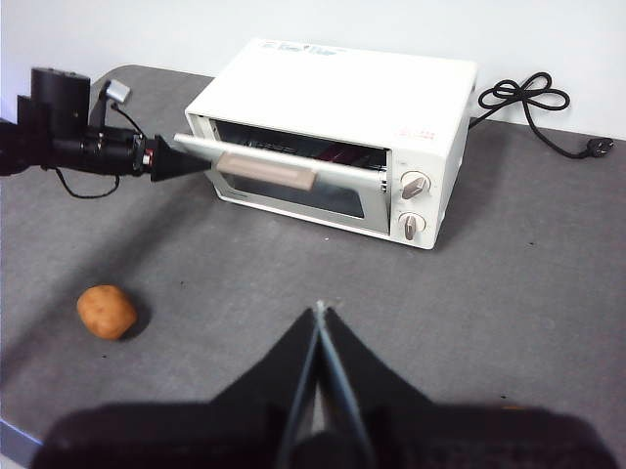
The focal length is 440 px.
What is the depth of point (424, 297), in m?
0.615
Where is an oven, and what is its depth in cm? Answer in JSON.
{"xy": [333, 93], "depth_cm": 60.1}
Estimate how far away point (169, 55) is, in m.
1.042
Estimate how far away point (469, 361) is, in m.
0.551
